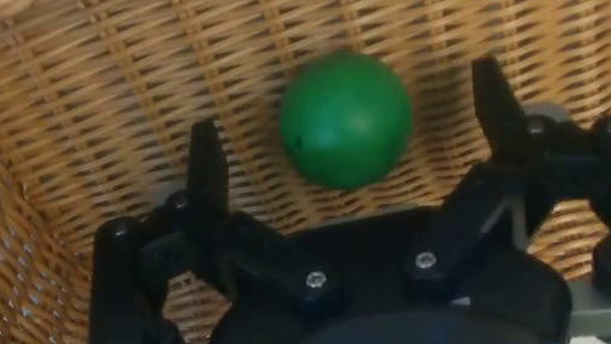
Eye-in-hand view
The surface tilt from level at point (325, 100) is 53°.
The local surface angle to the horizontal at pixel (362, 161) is 6°.
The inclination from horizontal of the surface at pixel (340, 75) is 75°.
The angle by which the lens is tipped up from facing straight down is 37°.
